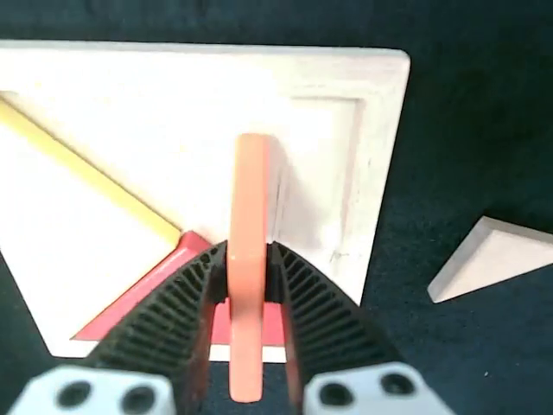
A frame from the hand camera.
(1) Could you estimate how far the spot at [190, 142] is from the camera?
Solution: ~0.117 m
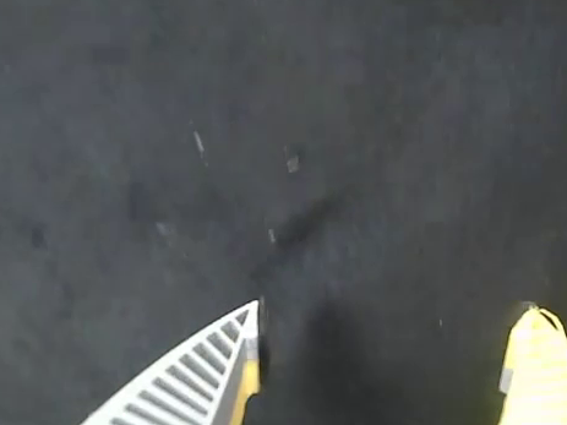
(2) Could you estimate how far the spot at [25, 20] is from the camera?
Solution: ~0.148 m
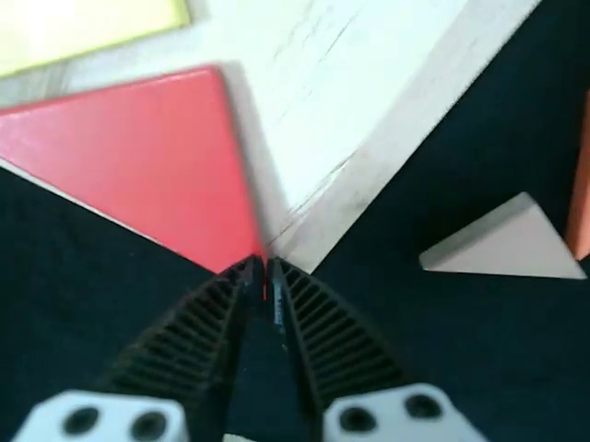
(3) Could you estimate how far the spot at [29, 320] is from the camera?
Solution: ~0.156 m
